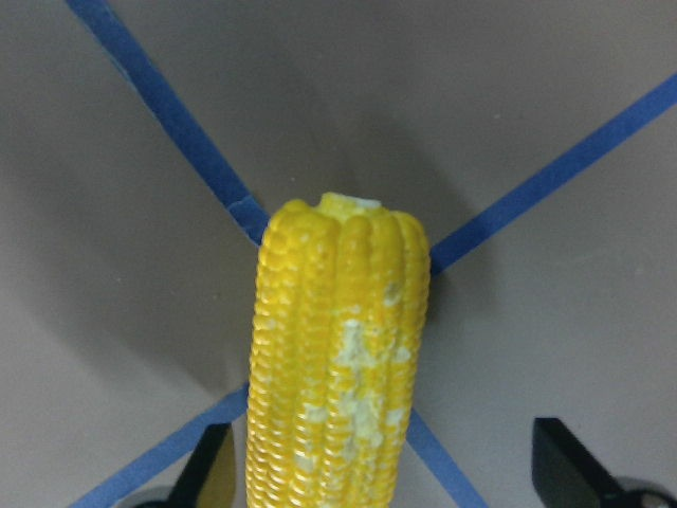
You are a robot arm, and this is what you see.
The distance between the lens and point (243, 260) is 17.1 cm.
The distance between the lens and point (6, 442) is 17.2 cm.
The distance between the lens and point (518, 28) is 16.7 cm.
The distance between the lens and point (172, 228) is 16.5 cm.
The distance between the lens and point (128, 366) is 17.3 cm.
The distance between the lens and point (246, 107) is 16.0 cm.
